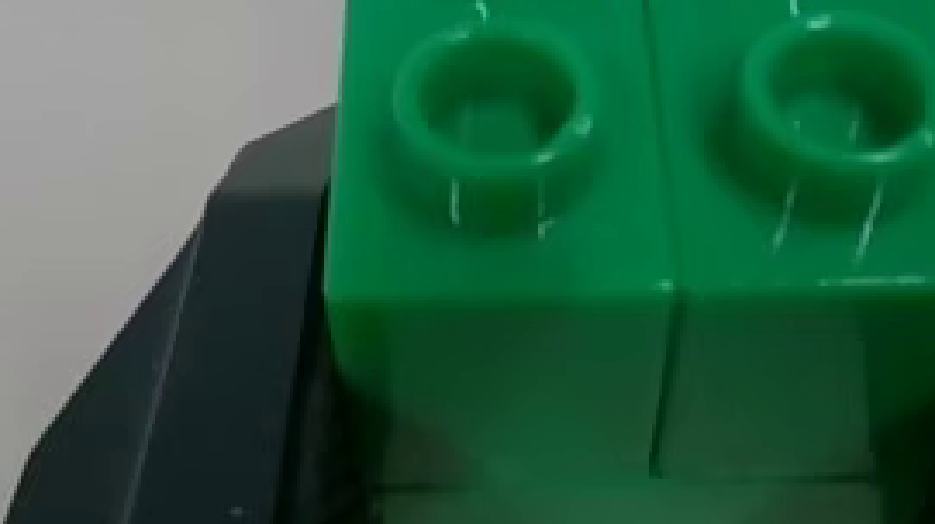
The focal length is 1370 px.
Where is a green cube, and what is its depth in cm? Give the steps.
Position in the image: (502, 270)
Endpoints: (335, 149), (656, 140)
Size in pixels = sqrt((656 - 335)^2 + (149 - 140)^2) = 321 px
True size: about 1.6 cm
Depth = focal length * true size / size in pixels = 1370 * 1.6 / 321 = 6.8 cm
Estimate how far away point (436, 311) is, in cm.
6.4
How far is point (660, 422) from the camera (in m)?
0.071
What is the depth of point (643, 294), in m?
0.063
